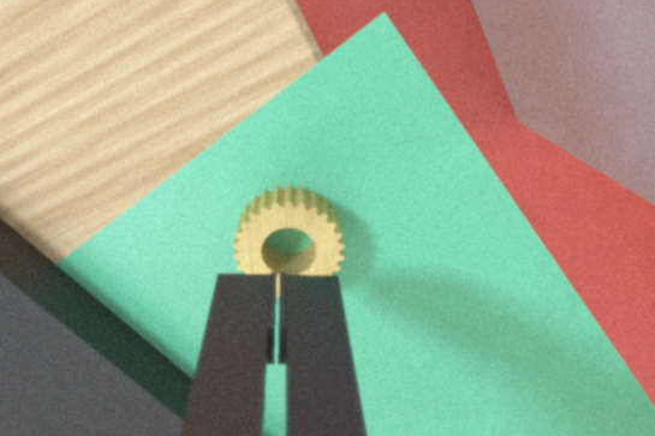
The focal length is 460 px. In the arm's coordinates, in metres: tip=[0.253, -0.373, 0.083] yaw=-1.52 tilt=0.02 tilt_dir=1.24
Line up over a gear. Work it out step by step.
Gear: at (291, 215)
Going straight down, the gripper lands at: (282, 215)
Gap right in the picture ≈ 0.003 m
Gap up in the picture ≈ 0.006 m
Picture right, in the arm's axes = (cos(yaw), sin(yaw)) = (cos(-1.52), sin(-1.52)) = (0.051, -0.999)
Picture up, in the arm's axes = (-sin(yaw), cos(yaw)) = (0.999, 0.051)
Move = gap right × picture right + gap up × picture up = 0.003 × (0.051, -0.999) + 0.006 × (0.999, 0.051) = (0.006, -0.003) m
Target = tip + move = (0.253, -0.373) + (0.006, -0.003) = (0.259, -0.376) m
Distance to move = √(0.006² + (-0.003)²) = 0.007 m
Already lined up (within 0.02 m)? 0.007 < 0.02, so yes
